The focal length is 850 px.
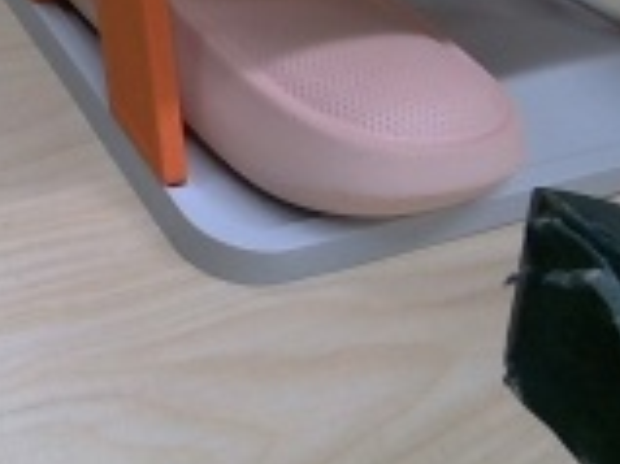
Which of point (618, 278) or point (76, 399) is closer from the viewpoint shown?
point (618, 278)

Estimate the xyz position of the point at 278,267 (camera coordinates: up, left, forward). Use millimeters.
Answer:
(-9, 9, 224)

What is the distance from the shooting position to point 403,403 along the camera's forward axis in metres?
0.209

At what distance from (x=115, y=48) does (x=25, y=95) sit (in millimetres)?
48

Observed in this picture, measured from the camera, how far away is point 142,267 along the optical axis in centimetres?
21.8

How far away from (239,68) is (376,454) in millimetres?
104

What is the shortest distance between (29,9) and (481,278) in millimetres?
174

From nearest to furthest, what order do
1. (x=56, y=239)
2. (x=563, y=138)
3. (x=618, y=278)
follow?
(x=618, y=278), (x=56, y=239), (x=563, y=138)

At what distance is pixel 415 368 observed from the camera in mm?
218

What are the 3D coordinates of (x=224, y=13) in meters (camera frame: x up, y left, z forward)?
(0.064, 0.025, 0.247)

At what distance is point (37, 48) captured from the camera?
0.935 feet

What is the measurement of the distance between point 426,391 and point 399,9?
0.415 feet

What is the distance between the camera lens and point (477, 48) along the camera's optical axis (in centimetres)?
33.7

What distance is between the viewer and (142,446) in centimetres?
17.9

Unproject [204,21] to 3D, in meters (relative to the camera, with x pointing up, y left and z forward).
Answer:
(0.061, 0.030, 0.241)

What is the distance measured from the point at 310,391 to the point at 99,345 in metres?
0.050

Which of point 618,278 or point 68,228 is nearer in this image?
point 618,278

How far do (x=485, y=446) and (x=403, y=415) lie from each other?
0.73 inches

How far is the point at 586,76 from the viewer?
1.109ft

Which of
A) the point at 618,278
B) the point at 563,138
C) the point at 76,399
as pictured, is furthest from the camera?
the point at 563,138

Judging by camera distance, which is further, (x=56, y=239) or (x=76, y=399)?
(x=56, y=239)

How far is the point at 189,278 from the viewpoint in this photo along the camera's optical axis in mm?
220

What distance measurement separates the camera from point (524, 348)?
10.3 cm
